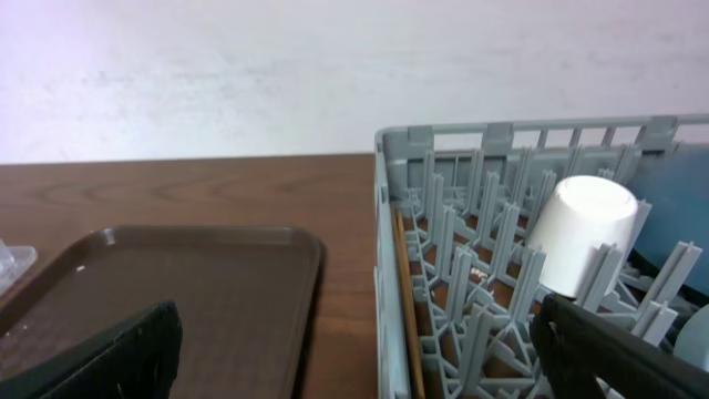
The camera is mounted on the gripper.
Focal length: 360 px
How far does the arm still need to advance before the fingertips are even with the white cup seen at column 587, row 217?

16.7 cm

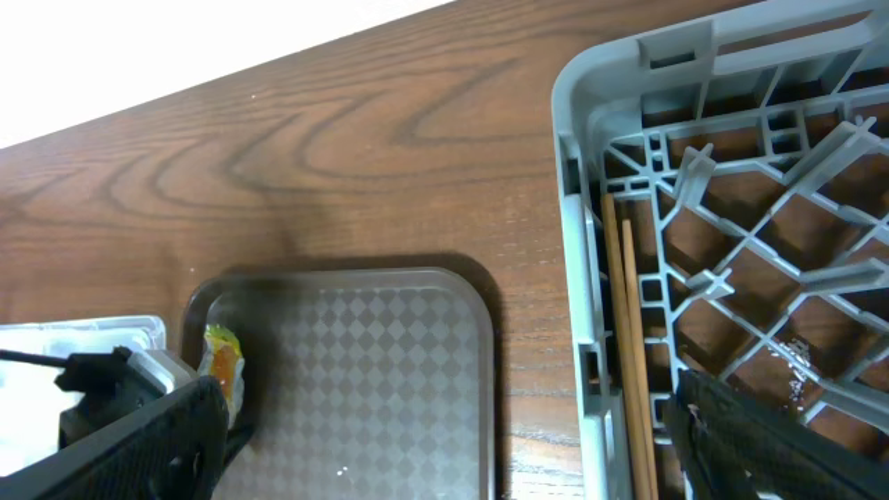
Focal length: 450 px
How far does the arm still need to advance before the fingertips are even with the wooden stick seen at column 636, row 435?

11.2 cm

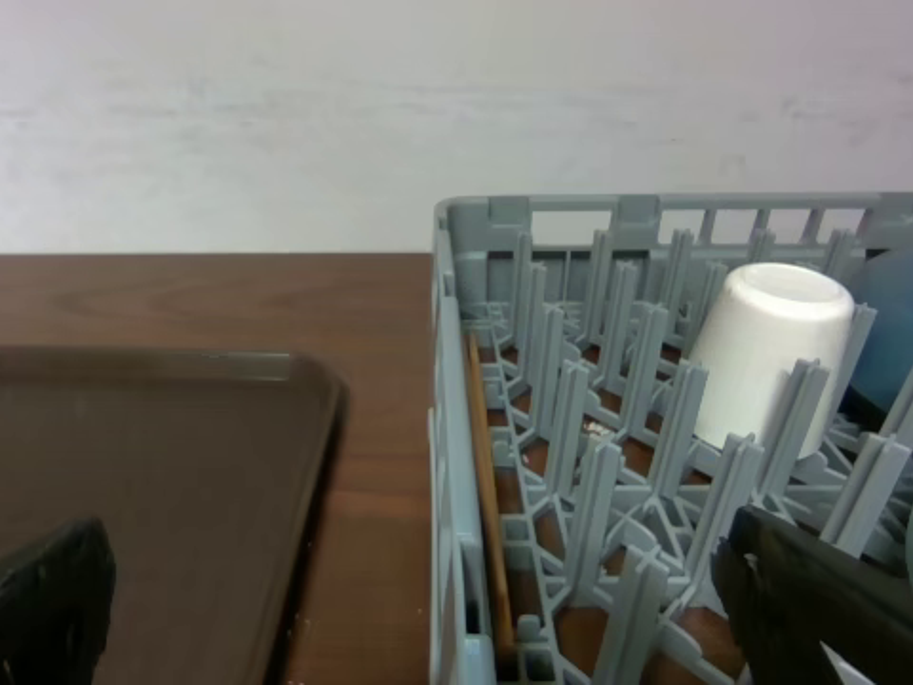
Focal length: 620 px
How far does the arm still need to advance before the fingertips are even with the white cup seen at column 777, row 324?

19.3 cm

